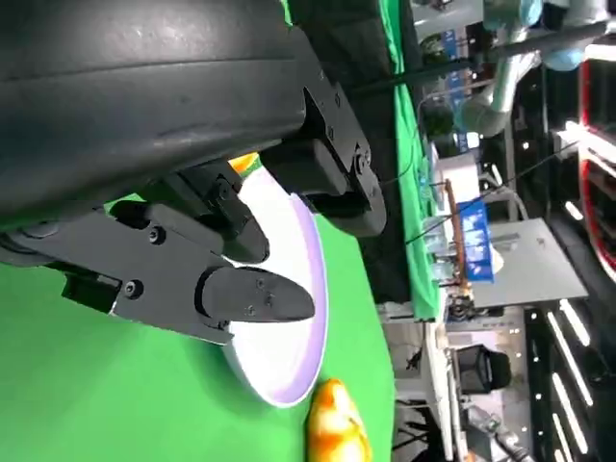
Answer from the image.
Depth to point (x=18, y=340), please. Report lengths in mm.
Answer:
144 millimetres.
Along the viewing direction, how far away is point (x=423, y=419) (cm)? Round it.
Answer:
335 centimetres.
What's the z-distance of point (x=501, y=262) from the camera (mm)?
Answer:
1123 millimetres.
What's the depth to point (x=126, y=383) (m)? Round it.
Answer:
0.19 metres.
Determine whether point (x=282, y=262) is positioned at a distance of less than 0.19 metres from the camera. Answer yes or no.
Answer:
No.
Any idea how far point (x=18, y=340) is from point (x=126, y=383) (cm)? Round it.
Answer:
6 centimetres.
